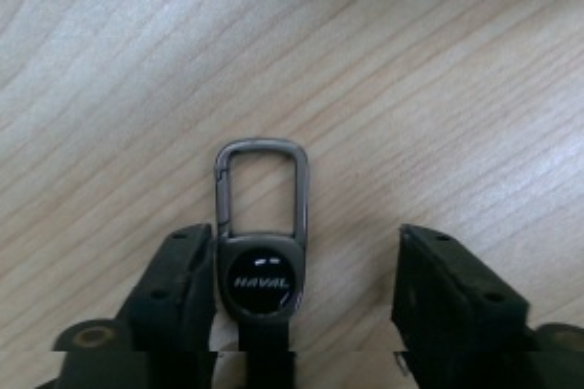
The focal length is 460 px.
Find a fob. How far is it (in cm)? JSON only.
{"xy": [260, 258], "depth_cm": 8.9}
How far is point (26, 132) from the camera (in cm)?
10.7
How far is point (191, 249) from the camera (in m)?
0.082
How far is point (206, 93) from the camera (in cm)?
10.3
